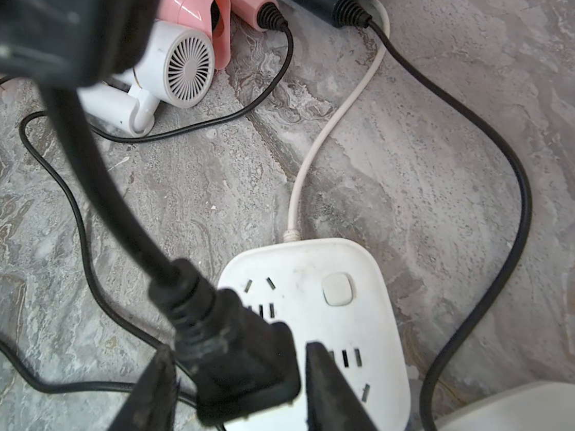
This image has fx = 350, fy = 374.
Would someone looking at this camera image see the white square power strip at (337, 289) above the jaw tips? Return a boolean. true
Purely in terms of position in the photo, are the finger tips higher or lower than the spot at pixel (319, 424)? higher
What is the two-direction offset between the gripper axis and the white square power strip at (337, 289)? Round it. right: 0.05 meters, then down: 0.05 meters
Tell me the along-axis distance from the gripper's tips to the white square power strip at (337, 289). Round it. 0.08 meters
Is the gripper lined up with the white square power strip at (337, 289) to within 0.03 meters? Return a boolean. false
